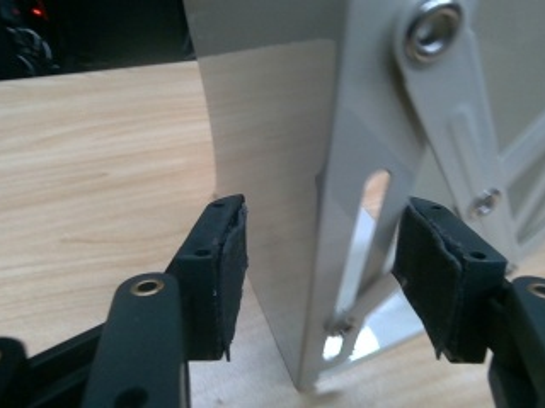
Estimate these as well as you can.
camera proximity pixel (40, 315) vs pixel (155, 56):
pixel (40, 315)
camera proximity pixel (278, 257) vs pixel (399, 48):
pixel (399, 48)
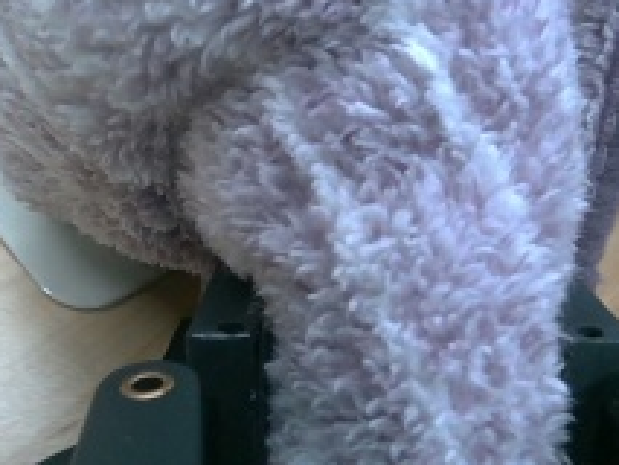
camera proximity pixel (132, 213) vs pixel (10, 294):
pixel (132, 213)
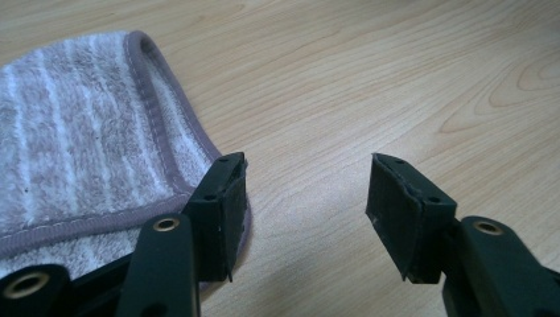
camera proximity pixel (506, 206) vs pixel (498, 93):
pixel (506, 206)
